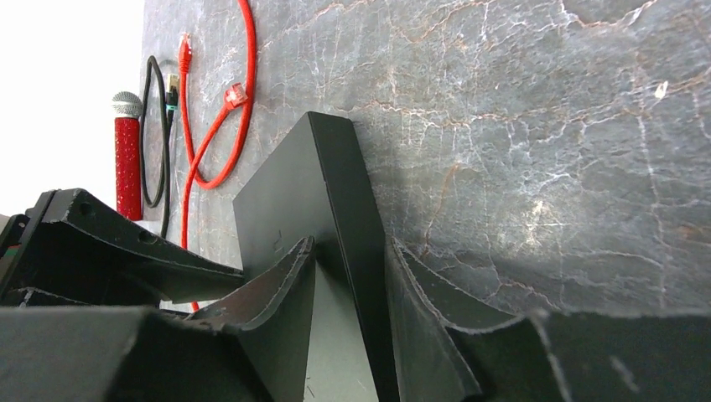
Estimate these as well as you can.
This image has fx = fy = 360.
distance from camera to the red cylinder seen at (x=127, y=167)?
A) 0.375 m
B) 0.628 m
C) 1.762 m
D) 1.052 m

B

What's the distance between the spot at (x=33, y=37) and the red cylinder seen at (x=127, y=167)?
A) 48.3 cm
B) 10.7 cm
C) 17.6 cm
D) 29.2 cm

D

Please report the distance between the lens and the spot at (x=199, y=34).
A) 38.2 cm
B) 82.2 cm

A

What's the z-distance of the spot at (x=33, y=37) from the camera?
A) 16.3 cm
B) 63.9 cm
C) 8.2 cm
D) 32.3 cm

B

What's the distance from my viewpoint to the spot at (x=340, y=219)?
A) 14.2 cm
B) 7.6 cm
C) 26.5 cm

A

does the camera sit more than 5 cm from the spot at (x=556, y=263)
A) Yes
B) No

A

